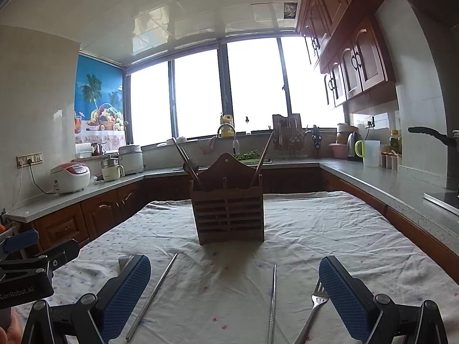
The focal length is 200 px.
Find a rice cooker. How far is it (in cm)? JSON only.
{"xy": [131, 154], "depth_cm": 183.2}
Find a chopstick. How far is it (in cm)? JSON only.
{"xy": [153, 294], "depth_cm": 26.4}
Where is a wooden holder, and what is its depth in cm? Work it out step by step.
Location: (228, 212)
Opposite edges: (224, 153), (229, 240)
Size in the image = sqrt((229 - 224)**2 + (240 - 153)**2) = 87 px
Physical size ~ 19.2 cm
Distance from the camera = focal length * physical size / size in the image = 200 * 19.2 / 87 = 44.1 cm
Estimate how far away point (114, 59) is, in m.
1.803
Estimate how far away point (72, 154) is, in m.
1.360
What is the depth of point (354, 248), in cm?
32.6
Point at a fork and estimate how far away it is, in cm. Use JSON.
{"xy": [319, 297], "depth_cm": 23.0}
